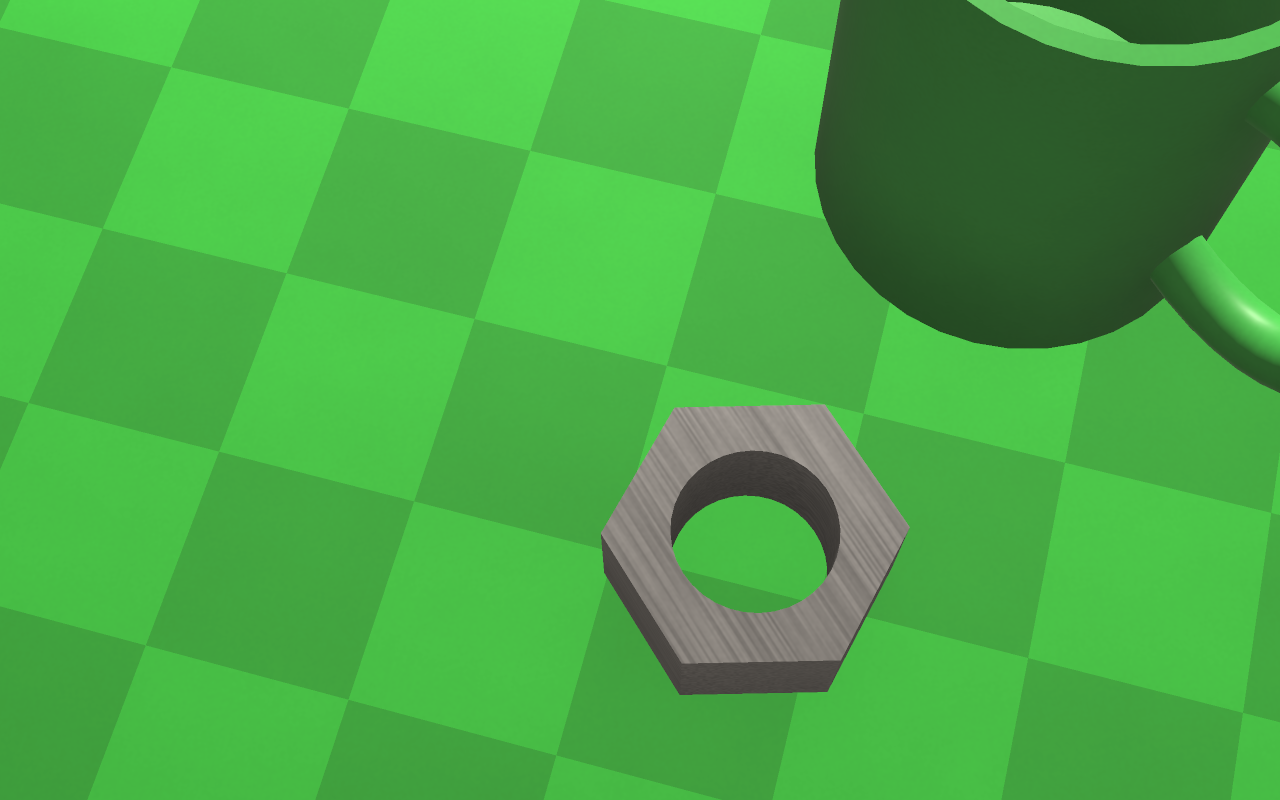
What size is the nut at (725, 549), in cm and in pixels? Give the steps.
True size ≈ 4.3 cm
Edges: (602, 552), (900, 546)
Apparent size = √((900 - 602)² + (552 - 546)²) = 298 px
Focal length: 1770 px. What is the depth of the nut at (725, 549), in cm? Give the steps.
Depth = focal length · true size / apparent size = 1770 · 4.3 / 298 = 25.5 cm
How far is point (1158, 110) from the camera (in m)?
0.219
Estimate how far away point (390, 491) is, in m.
0.278
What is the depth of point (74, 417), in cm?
28.3
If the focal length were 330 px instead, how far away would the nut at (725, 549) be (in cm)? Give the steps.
Depth = focal length · true size / apparent size = 330 · 4.3 / 298 = 4.8 cm
